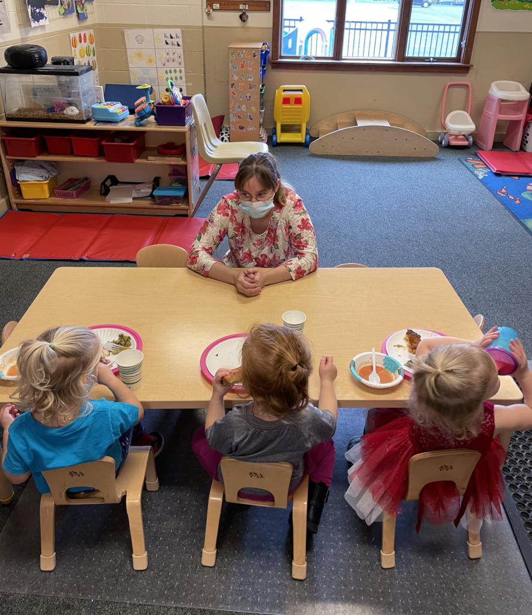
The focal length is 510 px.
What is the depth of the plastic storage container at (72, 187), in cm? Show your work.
Endpoints: (53, 190), (90, 186)
Actual size ≈ 28.4 cm
Size in pixels = √((90 - 53)² + (190 - 186)²) = 37 px
Distance = focal length · actual size / size in pixels = 510 · 28.4 / 37 = 391.5 cm
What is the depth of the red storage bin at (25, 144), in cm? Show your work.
Endpoints: (2, 141), (43, 141)
Actual size ≈ 30.0 cm
Size in pixels = 43 - 2 = 41 px
Distance = focal length · actual size / size in pixels = 510 · 30.0 / 41 = 373.2 cm
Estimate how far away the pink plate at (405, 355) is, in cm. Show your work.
Endpoints: (441, 333), (405, 378)
Actual size ≈ 17.2 cm
Size in pixels = √((441 - 405)² + (378 - 333)²) = 58 px
Distance = focal length · actual size / size in pixels = 510 · 17.2 / 58 = 151.2 cm
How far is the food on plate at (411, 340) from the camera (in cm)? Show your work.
Endpoints: (417, 332), (408, 351)
Actual size ≈ 6.3 cm
Size in pixels = √((417 - 408)² + (351 - 332)²) = 21 px
Distance = focal length · actual size / size in pixels = 510 · 6.3 / 21 = 153.0 cm
